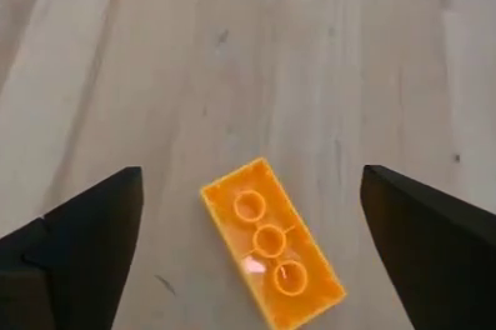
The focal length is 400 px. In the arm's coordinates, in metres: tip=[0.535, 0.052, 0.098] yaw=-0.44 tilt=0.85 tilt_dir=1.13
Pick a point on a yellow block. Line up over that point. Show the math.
Yellow block: at (266, 245)
Spot straight below the gripper: (236, 232)
Error right in the image ≈ 0.012 m
Error up in the image ≈ -0.005 m
Image right, in the arm's axes = (cos(yaw), sin(yaw)) = (cos(-0.44), sin(-0.44)) = (0.905, -0.426)
Image up, in the arm's axes = (-sin(yaw), cos(yaw)) = (0.426, 0.905)
Move = error right × image right + error up × image up = 0.012 × (0.905, -0.426) + (-0.005) × (0.426, 0.905) = (0.009, -0.010) m
Target = tip + move = (0.535, 0.052) + (0.009, -0.010) = (0.544, 0.042) m
Distance to move = √(0.009² + (-0.010)²) = 0.013 m
Lined up already (within 0.02 m)? 0.013 < 0.02, so yes
